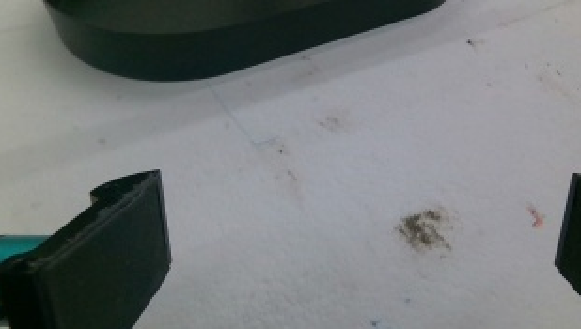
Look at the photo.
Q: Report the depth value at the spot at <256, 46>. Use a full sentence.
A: The camera sees the spot at <256, 46> at a depth of 23.5 centimeters.
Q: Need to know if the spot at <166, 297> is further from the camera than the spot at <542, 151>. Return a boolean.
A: false
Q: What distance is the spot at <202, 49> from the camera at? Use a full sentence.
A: In camera coordinates, the spot at <202, 49> has a depth of 22.1 centimeters.
